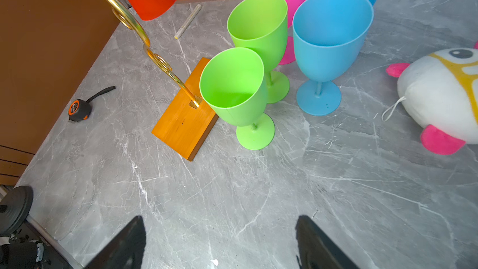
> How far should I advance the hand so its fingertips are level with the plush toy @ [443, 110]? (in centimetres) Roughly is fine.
Approx. 15 centimeters
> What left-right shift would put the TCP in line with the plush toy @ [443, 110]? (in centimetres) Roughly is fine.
Right: 27 centimeters
